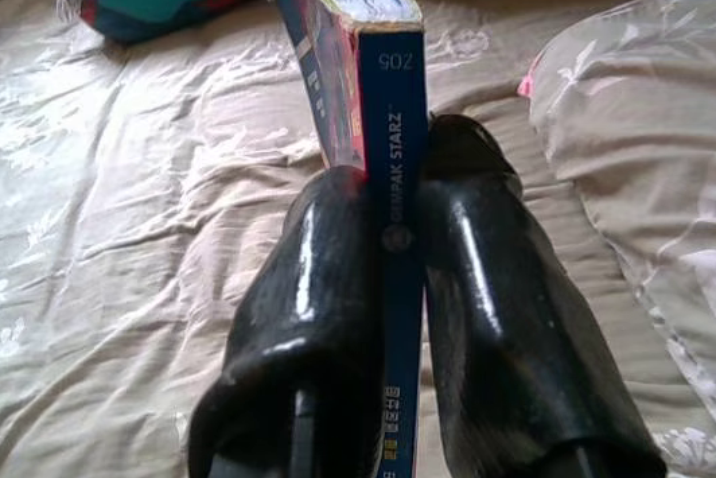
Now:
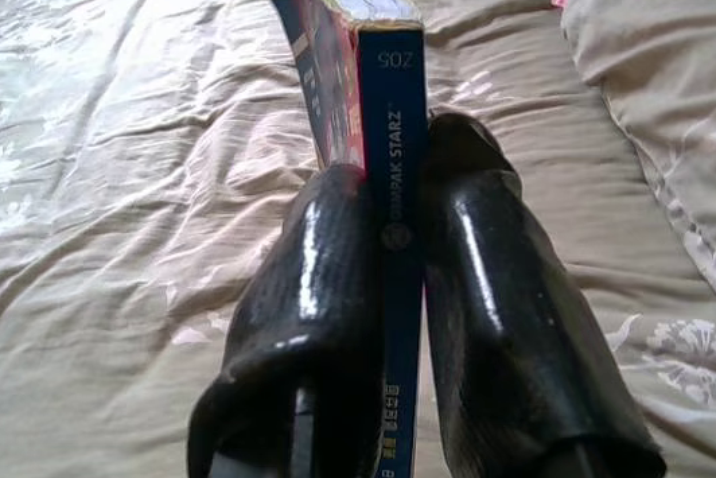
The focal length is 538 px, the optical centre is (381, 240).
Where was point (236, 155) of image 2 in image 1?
[229, 267]
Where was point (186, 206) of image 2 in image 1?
[184, 323]
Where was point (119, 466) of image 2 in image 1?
out of view
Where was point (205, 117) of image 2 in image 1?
[192, 224]
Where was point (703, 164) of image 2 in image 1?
[678, 281]
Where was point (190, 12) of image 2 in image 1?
[165, 107]
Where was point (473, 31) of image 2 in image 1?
hidden
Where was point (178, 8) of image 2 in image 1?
[153, 103]
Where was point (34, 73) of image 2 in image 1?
[11, 179]
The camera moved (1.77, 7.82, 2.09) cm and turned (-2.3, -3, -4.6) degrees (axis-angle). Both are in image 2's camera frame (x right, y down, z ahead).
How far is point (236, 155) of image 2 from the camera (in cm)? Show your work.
Match in image 1: (229, 267)
Lens distortion: small
Corrected for the turn = (229, 267) rotated by (2.3, 3, 4.6) degrees = (258, 234)
Shift in y = 234 - 155 = 79 px
Pixels from centre = 234 - 240 = -6 px
Depth = (focal length * move down - pixels from centre * move ahead) / shift = (538 * 7.82 - (-6) * 2.09) / 79 = (4207.16 - (-12.54)) / 79 = 4219.7 / 79 = 53.4 cm
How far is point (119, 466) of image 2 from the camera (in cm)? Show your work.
Match in image 1: out of view, so can't triangulate
Estimated depth ≈ 34.5 cm
